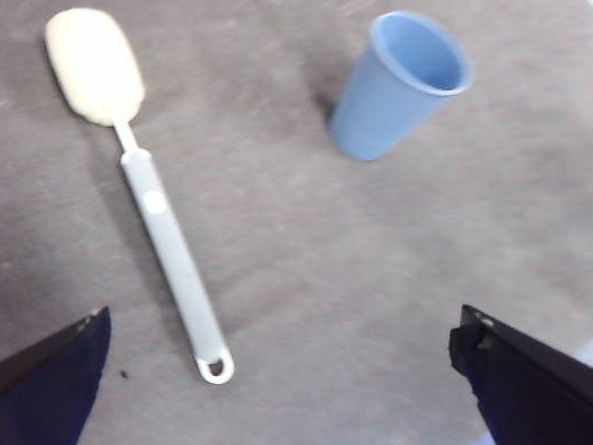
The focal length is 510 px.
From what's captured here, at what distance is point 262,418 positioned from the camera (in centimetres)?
31.8

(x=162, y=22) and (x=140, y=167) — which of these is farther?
(x=162, y=22)

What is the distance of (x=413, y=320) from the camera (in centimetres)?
39.7

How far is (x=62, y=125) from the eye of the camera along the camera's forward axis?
14.42 inches

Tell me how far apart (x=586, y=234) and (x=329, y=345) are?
0.33 meters

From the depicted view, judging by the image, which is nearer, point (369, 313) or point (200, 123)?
point (369, 313)

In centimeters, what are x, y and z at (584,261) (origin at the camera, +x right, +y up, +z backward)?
(27.9, -3.8, -50.7)

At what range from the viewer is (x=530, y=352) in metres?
0.09

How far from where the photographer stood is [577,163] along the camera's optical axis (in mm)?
586

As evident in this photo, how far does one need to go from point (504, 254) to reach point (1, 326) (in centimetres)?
39.9

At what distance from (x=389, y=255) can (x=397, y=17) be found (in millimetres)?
187

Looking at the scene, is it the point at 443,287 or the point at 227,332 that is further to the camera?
the point at 443,287

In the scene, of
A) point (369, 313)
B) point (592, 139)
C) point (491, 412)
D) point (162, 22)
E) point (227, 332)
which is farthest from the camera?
point (592, 139)

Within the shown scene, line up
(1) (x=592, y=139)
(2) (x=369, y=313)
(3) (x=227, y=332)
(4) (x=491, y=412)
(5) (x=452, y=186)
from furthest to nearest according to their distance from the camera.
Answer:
1. (1) (x=592, y=139)
2. (5) (x=452, y=186)
3. (2) (x=369, y=313)
4. (3) (x=227, y=332)
5. (4) (x=491, y=412)

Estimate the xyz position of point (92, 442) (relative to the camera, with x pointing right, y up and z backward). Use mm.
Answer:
(-30, -33, -76)

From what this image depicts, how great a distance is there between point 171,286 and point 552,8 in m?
0.72

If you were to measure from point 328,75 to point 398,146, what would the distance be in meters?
0.10

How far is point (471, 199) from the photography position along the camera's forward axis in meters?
0.49

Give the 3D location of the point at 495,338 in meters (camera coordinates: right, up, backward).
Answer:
(0.036, -0.021, -0.095)

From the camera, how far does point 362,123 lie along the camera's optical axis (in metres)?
0.42

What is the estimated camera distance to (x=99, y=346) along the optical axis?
10.3 centimetres

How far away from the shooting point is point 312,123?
18.21 inches

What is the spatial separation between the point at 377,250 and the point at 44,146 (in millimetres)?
260
